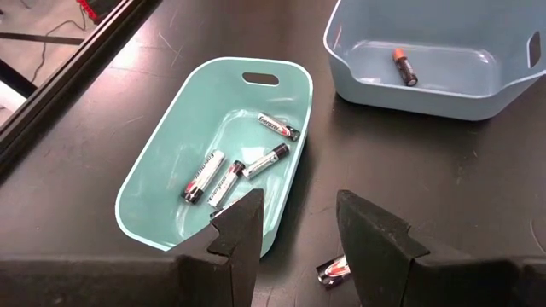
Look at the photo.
**Determine whether the spot at pixel [203, 118] is positioned at a distance of less than 0.4 meters from the camera. True or false?**
True

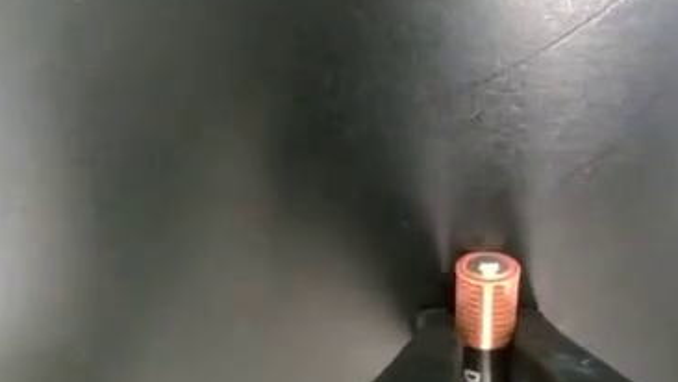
**Determine whether the spot at pixel [254, 219] is positioned at a distance of less than 0.04 meters from the camera. True or false?**
False

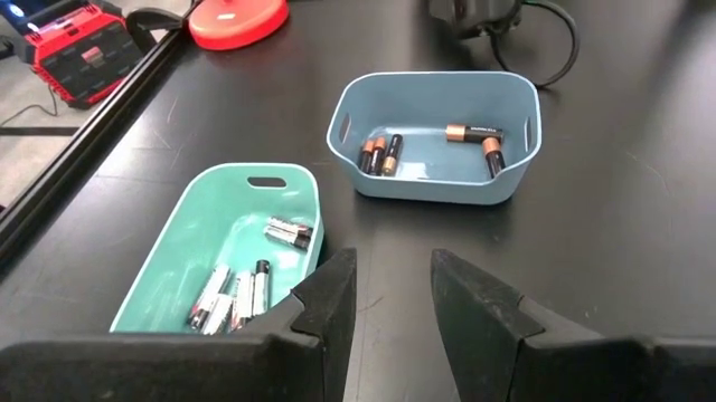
**Determine whether the spot at pixel [213, 58] is positioned at a distance of less than 1 meter from the camera. True or false?**
True

